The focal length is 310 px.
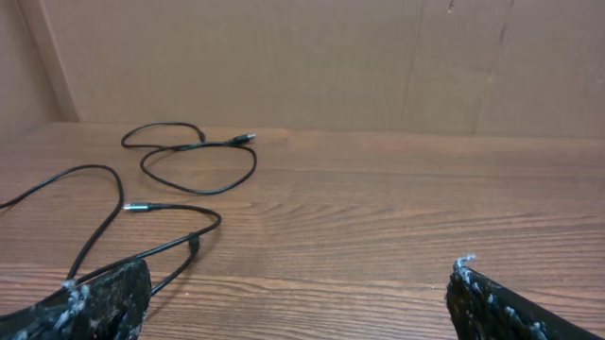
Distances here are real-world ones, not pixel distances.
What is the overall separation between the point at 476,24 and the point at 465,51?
0.04 metres

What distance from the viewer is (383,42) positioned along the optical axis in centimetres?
54.2

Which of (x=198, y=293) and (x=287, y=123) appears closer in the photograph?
(x=198, y=293)

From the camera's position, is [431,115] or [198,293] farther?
[431,115]

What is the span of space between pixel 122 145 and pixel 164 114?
4.54 inches

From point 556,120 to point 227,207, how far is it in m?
0.64

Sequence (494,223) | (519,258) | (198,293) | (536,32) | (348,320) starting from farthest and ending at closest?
(536,32), (494,223), (519,258), (198,293), (348,320)

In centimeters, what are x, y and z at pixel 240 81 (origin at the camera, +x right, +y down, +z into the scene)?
(-12.1, -17.0, 58.8)

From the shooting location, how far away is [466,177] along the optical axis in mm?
468

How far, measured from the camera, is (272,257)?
1.064 feet

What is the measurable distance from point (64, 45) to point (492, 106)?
822 millimetres

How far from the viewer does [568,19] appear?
51.0 cm

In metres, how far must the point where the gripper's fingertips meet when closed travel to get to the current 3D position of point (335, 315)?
0.20

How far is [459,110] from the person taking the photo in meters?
0.59

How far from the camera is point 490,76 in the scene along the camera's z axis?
1.837ft

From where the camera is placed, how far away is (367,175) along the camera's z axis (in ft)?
1.54

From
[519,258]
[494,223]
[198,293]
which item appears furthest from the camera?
[494,223]

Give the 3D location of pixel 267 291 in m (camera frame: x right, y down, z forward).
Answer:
(-0.033, 0.114, 0.288)

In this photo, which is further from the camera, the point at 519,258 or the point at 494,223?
the point at 494,223

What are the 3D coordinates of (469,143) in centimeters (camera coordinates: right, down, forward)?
(31.3, -5.2, 57.6)

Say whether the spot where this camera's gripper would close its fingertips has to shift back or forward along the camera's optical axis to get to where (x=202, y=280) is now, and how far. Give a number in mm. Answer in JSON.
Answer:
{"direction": "forward", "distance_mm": 202}

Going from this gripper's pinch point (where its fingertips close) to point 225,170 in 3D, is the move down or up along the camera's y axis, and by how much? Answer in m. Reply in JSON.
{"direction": "up", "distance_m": 0.034}

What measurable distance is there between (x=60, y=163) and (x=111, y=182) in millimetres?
125

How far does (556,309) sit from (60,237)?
1.679ft

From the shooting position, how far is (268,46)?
0.56m

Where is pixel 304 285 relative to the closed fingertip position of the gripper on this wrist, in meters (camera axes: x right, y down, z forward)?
(0.002, 0.077, 0.199)

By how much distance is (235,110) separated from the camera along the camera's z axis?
0.62 metres
